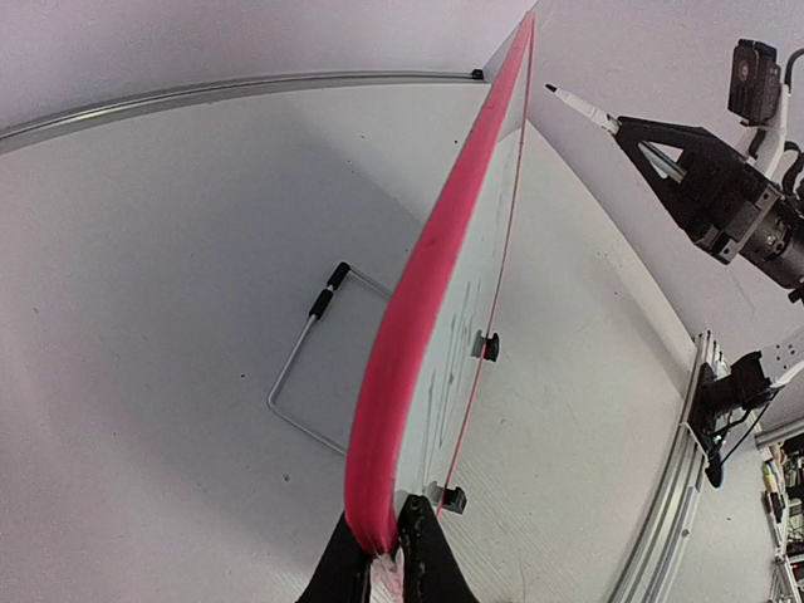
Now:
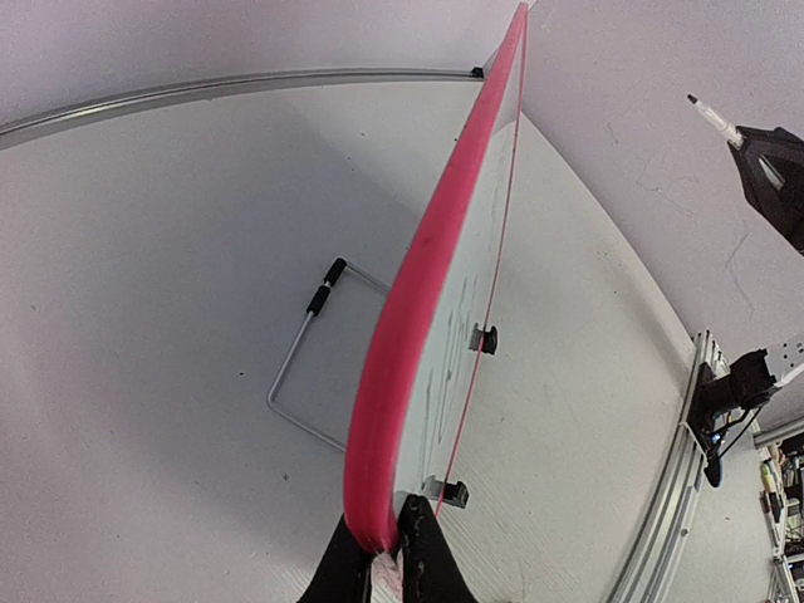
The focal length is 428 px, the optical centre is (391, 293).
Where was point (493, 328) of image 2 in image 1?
[495, 335]
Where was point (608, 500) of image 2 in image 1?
[609, 501]
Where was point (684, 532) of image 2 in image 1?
[685, 532]
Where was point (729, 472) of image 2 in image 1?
[730, 473]
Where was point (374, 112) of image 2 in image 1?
[375, 114]
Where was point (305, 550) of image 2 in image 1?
[306, 551]
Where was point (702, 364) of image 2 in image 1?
[703, 365]
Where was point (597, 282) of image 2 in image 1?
[598, 283]
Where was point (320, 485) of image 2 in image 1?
[322, 486]
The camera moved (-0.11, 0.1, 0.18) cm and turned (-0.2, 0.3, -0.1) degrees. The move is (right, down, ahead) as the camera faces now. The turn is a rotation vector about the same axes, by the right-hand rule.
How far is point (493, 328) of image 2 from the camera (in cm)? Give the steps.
Same point in image 1: (495, 335)
Lens distortion: small
With the camera's turn undone = (495, 335) rotated by (0.2, -0.3, 0.1) degrees = (493, 334)
Shift in y = 334 - 328 = 6 px, too small to triangulate
Depth by eye ≈ 44.2 cm
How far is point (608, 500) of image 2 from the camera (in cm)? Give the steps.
Same point in image 1: (609, 501)
Lens distortion: too large to triangulate
Depth by eye ≈ 41.1 cm
